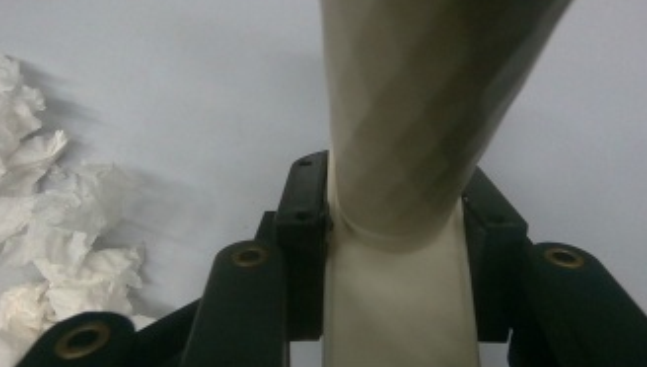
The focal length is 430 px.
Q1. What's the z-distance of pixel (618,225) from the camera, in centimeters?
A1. 17.0 cm.

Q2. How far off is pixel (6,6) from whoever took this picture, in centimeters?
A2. 24.2 cm.

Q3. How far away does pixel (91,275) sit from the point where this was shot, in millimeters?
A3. 155 mm.

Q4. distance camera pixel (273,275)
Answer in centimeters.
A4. 7.1 cm.

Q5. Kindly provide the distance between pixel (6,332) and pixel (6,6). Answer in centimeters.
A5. 18.8 cm.

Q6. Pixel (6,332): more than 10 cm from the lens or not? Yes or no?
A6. Yes.

